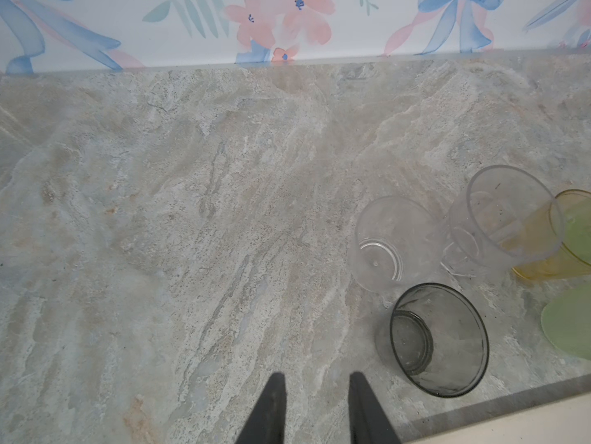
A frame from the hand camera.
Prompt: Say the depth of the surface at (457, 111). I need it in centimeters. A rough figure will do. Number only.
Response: 38

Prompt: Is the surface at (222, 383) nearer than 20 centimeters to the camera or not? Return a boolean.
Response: False

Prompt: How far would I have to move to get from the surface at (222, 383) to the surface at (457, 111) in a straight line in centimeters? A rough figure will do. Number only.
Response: 43

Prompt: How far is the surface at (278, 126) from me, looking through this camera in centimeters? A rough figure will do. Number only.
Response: 37

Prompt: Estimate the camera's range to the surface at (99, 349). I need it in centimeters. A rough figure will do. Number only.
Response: 27

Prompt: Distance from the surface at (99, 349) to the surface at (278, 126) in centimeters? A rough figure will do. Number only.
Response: 29

